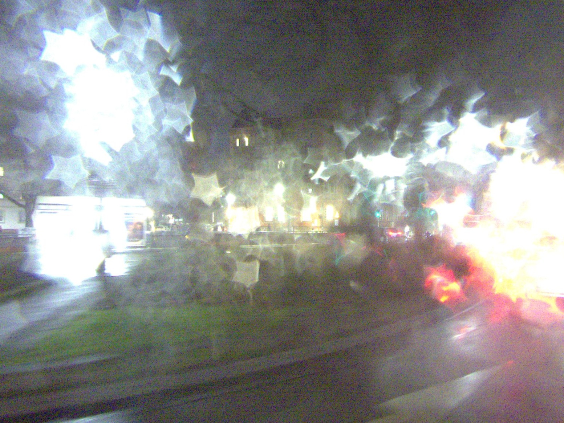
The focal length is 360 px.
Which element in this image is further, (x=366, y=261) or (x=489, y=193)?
(x=489, y=193)

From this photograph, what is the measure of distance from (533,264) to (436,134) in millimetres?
8994

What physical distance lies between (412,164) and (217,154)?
3171cm

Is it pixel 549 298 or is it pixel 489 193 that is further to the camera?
pixel 489 193

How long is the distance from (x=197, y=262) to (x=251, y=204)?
169 ft

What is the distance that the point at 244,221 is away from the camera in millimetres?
58229

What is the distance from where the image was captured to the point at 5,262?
7.41m

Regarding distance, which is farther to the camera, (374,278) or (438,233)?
(438,233)

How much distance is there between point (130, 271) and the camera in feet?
24.5

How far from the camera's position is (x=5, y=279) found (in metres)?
7.11

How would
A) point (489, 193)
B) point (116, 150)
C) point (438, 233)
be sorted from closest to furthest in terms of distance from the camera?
1. point (438, 233)
2. point (489, 193)
3. point (116, 150)

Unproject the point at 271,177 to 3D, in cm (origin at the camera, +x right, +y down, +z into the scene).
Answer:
(-164, -528, 5738)

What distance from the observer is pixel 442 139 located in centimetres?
1388

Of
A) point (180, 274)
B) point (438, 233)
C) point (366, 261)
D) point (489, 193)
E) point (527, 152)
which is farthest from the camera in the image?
point (489, 193)

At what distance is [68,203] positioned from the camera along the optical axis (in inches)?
727

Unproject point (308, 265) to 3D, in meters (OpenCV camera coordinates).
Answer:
(0.64, 1.26, 8.65)

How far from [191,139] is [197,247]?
1.91 meters

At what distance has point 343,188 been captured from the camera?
56153mm

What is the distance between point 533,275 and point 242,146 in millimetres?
54798

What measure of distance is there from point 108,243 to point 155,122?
575cm

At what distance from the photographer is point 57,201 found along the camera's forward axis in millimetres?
18201

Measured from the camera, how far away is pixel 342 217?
184 feet

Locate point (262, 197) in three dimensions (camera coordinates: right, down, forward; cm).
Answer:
(-312, -220, 5772)
